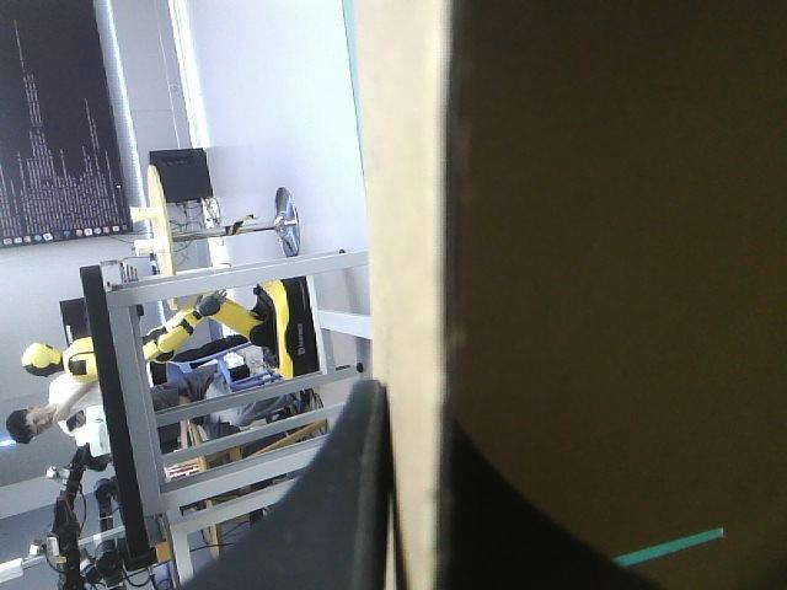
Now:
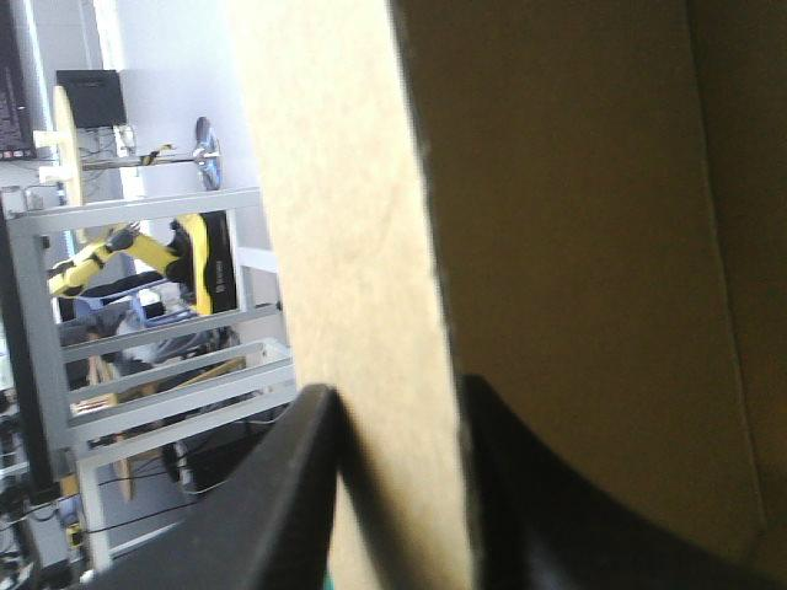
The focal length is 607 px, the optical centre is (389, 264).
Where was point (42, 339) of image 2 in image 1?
[137, 404]
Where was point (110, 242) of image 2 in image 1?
[198, 309]
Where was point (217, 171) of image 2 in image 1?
[295, 238]
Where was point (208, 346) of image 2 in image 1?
[291, 408]
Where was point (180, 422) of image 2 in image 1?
[266, 488]
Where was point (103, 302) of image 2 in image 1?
[193, 366]
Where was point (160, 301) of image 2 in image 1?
[245, 364]
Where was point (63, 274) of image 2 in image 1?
[156, 340]
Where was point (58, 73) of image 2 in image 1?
[151, 153]
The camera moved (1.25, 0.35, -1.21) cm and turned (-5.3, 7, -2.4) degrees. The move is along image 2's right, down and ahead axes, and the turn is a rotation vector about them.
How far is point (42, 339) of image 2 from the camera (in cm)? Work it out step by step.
In image 1: (137, 404)
Lens distortion: small
Corrected for the turn = (137, 404) rotated by (5.3, -7, 2.4) degrees = (45, 340)
Disparity in x = 45 − 42 = 3 px, too small to triangulate
Estimated depth ≈ 166.0 cm
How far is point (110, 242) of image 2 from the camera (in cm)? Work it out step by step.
In image 1: (198, 309)
Lens distortion: small
Corrected for the turn = (198, 309) rotated by (5.3, -7, 2.4) degrees = (113, 244)
Disparity in x = 113 − 110 = 3 px, too small to triangulate
Estimated depth ≈ 338.1 cm
